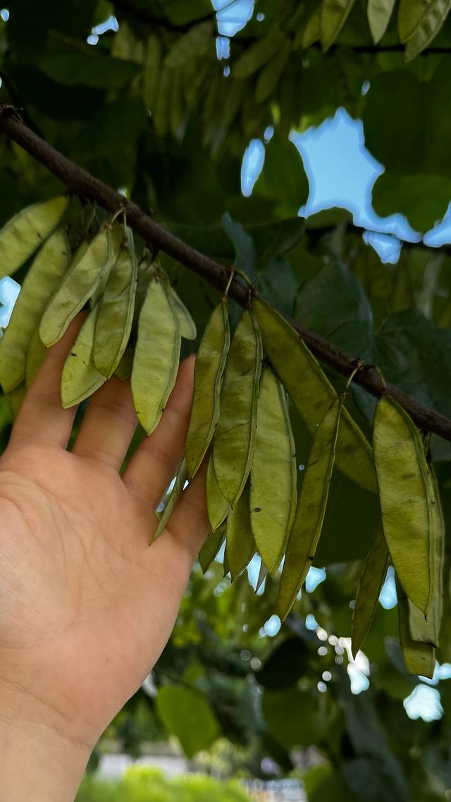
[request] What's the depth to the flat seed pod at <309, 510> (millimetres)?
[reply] 504 mm
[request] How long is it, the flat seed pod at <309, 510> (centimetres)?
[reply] 10.3 cm
